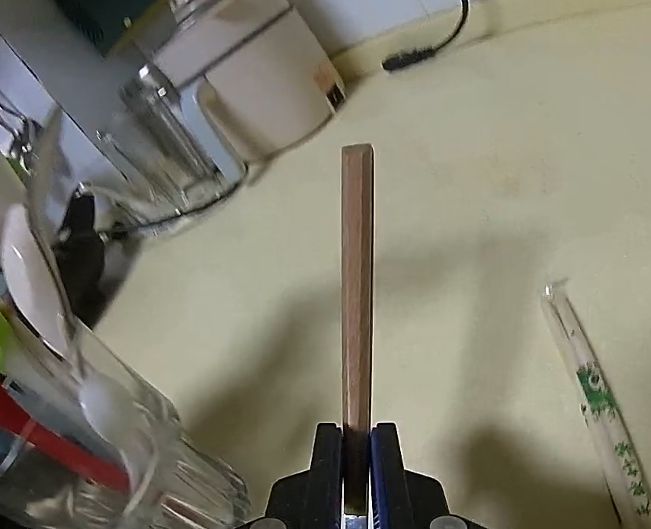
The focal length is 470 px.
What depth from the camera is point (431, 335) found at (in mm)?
209

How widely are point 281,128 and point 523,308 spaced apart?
0.386 m

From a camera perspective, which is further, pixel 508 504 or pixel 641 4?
pixel 641 4

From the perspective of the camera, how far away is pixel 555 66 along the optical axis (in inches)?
13.26

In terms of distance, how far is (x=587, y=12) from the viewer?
38.3cm

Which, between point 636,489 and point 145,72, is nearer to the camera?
point 636,489

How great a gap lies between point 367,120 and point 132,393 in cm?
38.3

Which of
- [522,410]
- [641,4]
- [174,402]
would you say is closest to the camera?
[522,410]

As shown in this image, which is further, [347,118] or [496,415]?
[347,118]

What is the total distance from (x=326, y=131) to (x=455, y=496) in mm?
428

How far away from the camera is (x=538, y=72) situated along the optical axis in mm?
345

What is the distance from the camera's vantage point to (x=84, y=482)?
0.464ft

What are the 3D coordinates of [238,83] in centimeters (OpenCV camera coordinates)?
(-9.3, -19.3, 46.7)

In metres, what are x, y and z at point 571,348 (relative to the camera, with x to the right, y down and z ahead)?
(0.094, 0.030, 0.161)

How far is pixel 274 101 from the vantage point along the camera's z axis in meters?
0.488

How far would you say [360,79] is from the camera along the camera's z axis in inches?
22.65

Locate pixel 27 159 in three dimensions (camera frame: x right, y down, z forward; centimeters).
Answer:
(-51.7, -19.7, 68.5)

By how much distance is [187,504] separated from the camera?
157 millimetres

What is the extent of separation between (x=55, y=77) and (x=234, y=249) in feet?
1.546

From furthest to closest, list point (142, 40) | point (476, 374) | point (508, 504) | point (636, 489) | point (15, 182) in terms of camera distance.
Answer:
point (142, 40)
point (15, 182)
point (476, 374)
point (508, 504)
point (636, 489)

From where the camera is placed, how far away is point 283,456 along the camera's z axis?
20.5 cm

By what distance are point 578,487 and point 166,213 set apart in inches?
21.12

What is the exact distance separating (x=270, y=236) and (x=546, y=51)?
30.2 centimetres
